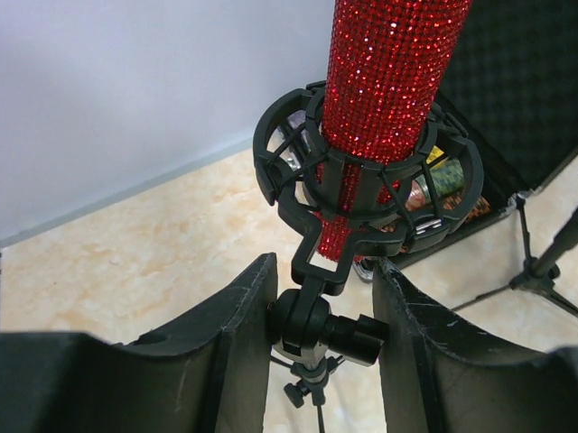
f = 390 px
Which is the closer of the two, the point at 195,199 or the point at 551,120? The point at 551,120 sits closer.
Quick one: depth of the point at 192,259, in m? Roughly 0.529 meters.
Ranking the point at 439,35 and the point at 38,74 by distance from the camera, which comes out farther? Looks like the point at 38,74.
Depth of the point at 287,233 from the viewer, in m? About 0.521 meters.
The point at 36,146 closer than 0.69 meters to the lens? Yep
